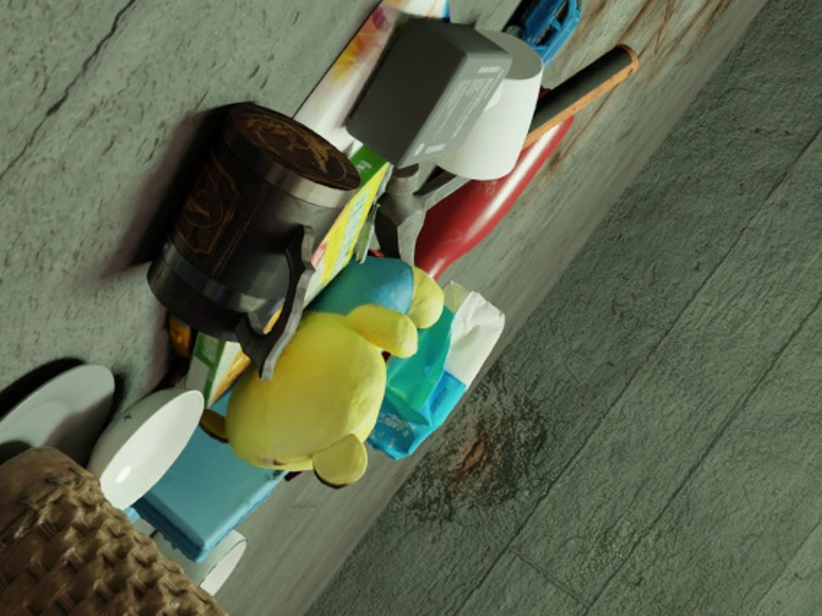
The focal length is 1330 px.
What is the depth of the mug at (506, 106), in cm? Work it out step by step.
Edge pixels: (518, 39), (467, 181)
Actual size ≈ 11.8 cm
Size in pixels = sqrt((518 - 467)^2 + (181 - 39)^2) = 151 px
Depth = focal length * actual size / size in pixels = 1330 * 11.8 / 151 = 103.9 cm
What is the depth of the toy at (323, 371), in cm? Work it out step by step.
Edge pixels: (432, 278), (256, 467)
Actual size ≈ 19.1 cm
Size in pixels = sqrt((432 - 256)^2 + (467 - 278)^2) = 258 px
Depth = focal length * actual size / size in pixels = 1330 * 19.1 / 258 = 98.5 cm
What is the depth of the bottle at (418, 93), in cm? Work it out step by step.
Edge pixels: (469, 25), (384, 159)
Actual size ≈ 10.7 cm
Size in pixels = sqrt((469 - 384)^2 + (159 - 25)^2) = 159 px
Depth = focal length * actual size / size in pixels = 1330 * 10.7 / 159 = 89.5 cm
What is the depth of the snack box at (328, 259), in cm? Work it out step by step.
Edge pixels: (388, 164), (197, 389)
Actual size ≈ 19.9 cm
Size in pixels = sqrt((388 - 197)^2 + (389 - 164)^2) = 295 px
Depth = focal length * actual size / size in pixels = 1330 * 19.9 / 295 = 89.7 cm
